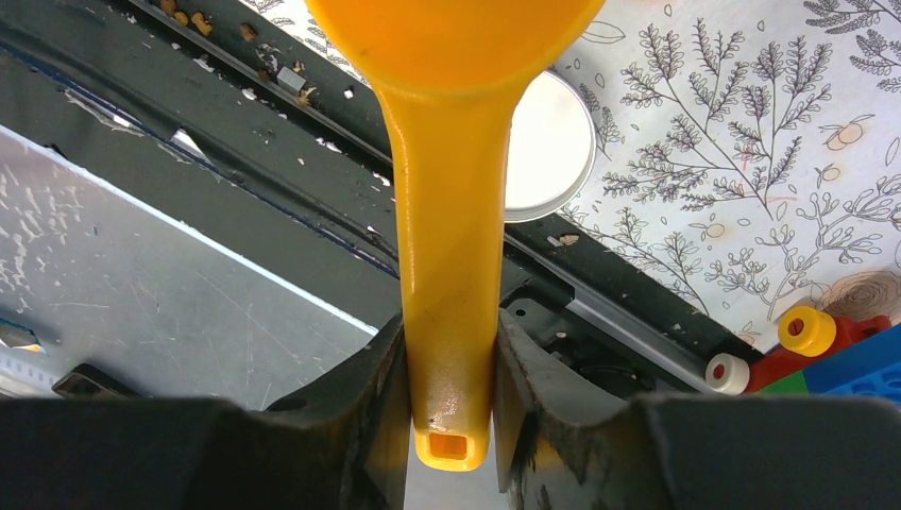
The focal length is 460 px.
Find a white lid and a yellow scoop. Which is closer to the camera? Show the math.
White lid: pixel (551, 130), depth ≈ 22.5 cm
Yellow scoop: pixel (448, 55), depth ≈ 7.4 cm
Compare the depths: 7.4 < 22.5
Closer: yellow scoop
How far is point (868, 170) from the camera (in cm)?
21.4
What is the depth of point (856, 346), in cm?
23.9
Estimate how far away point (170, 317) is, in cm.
38.5
